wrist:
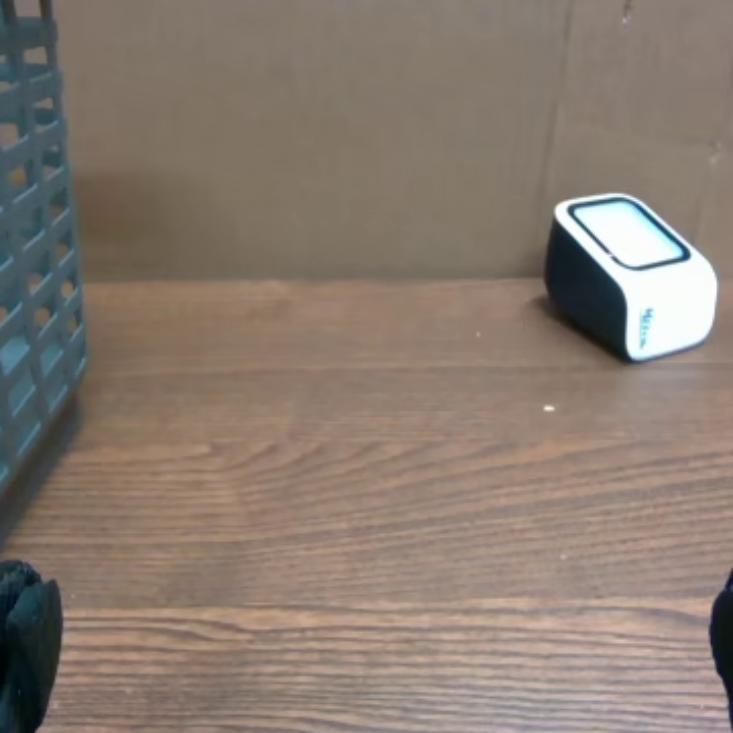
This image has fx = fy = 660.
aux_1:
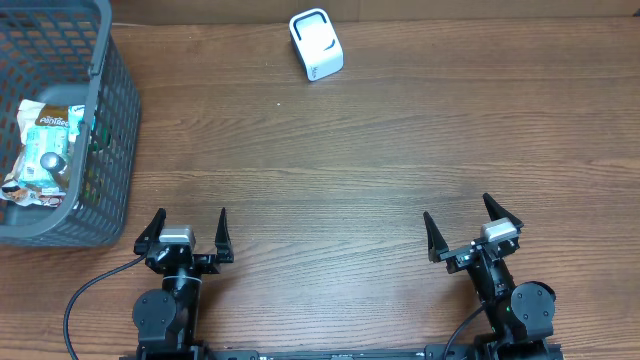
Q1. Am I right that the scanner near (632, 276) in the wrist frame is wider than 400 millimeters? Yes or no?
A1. no

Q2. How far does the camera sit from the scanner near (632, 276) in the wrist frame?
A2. about 469 millimeters

